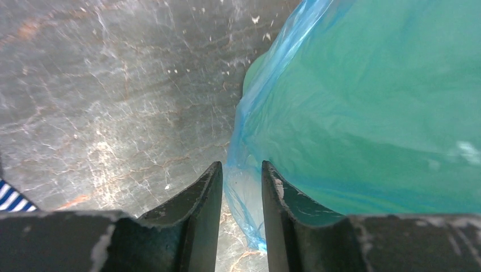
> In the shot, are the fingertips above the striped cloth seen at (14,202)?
Yes.
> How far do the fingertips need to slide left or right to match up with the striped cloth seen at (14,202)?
My estimate is 21.3 centimeters to the left.
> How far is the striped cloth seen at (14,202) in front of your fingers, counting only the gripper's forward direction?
Looks like 1.8 centimeters.
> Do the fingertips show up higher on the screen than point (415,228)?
Yes.
